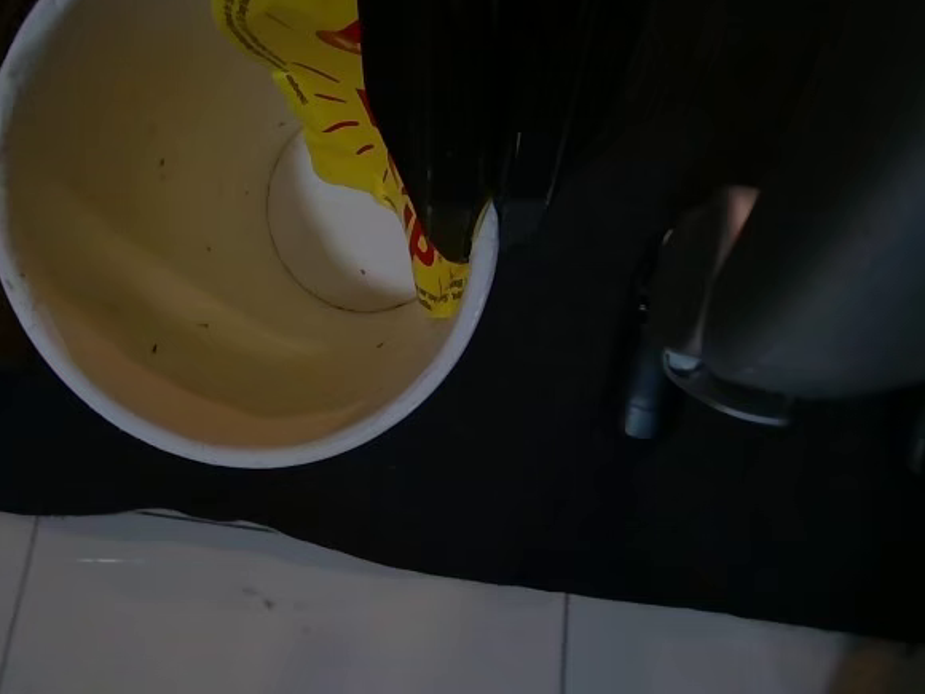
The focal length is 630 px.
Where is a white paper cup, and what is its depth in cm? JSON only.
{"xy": [136, 136], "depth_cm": 12.4}
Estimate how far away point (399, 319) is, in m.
0.163
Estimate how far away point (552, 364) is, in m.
0.585
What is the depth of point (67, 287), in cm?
11.2
